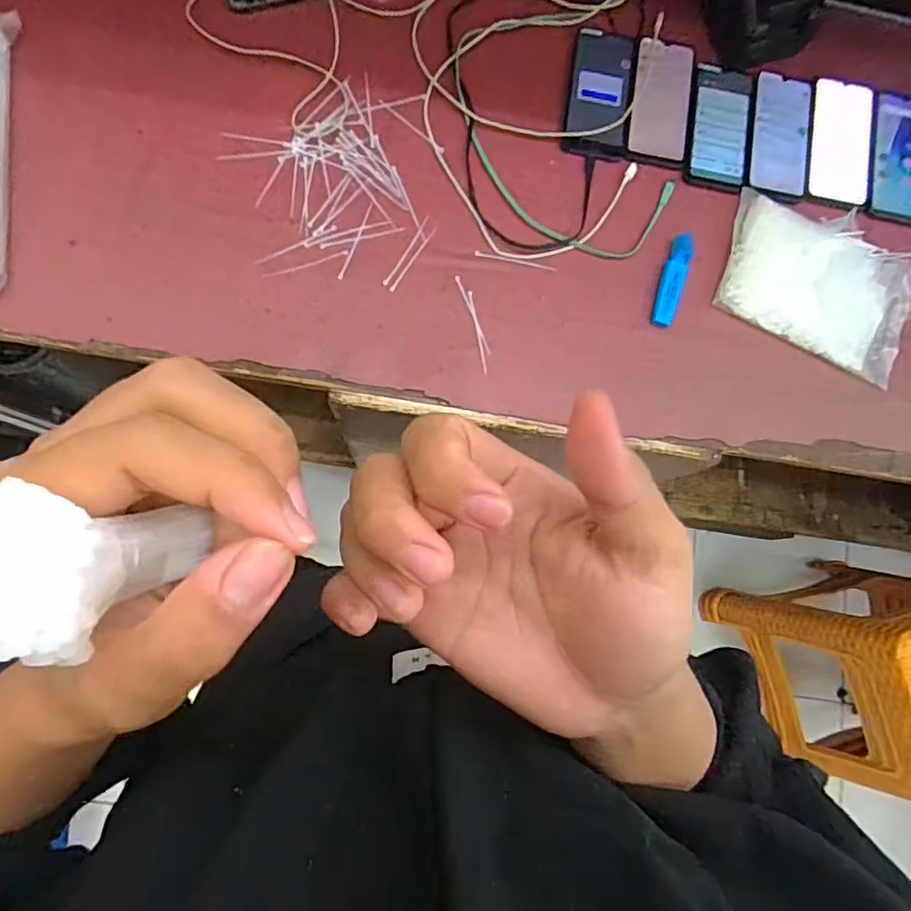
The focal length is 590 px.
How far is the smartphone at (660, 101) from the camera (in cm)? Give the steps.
Opposite edges: (668, 44), (654, 161)
Physical span across the line of sight ≈ 14.3 cm
Apparent span = √((668 - 654)² + (161 - 44)²) = 118 px
Depth = focal length × physical span / apparent span = 590 × 14.3 / 118 = 71.5 cm
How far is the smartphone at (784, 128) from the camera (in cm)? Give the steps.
Opposite edges: (786, 78), (776, 197)
Physical span across the line of sight ≈ 14.7 cm
Apparent span = √((786 - 776)² + (197 - 78)²) = 119 px
Depth = focal length × physical span / apparent span = 590 × 14.7 / 119 = 72.9 cm
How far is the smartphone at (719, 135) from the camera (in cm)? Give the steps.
Opposite edges: (725, 70), (714, 187)
Physical span across the line of sight ≈ 14.4 cm
Apparent span = √((725 - 714)² + (187 - 70)²) = 118 px
Depth = focal length × physical span / apparent span = 590 × 14.4 / 118 = 72.0 cm
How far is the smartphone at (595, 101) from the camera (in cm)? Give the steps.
Opposite edges: (606, 32), (592, 156)
Physical span across the line of sight ≈ 15.0 cm
Apparent span = √((606 - 592)² + (156 - 32)²) = 125 px
Depth = focal length × physical span / apparent span = 590 × 15.0 / 125 = 70.8 cm
